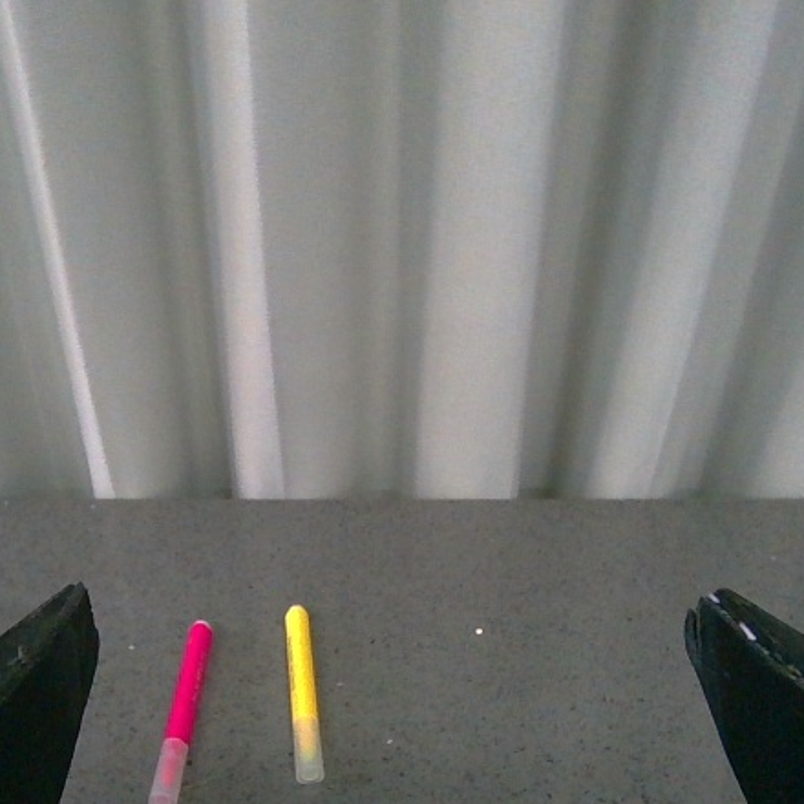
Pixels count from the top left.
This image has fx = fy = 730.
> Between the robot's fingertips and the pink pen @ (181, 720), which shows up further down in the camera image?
the pink pen @ (181, 720)
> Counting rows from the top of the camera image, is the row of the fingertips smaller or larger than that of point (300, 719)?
smaller
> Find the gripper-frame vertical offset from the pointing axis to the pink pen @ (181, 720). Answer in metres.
0.285 metres down
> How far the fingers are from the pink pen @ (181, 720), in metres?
0.369 metres
